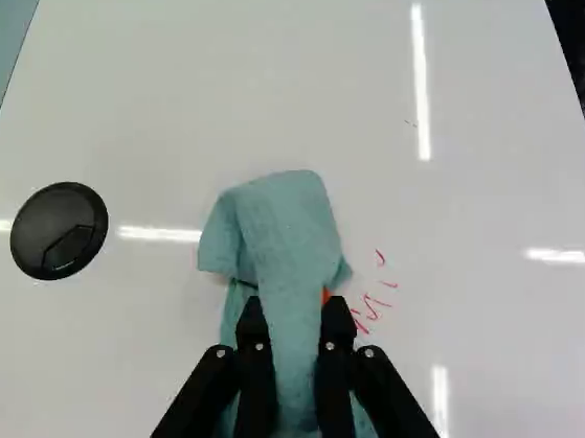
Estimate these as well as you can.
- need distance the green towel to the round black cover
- 18.5 cm.
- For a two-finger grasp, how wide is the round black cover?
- 8.0 cm.
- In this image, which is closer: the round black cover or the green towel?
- The green towel.
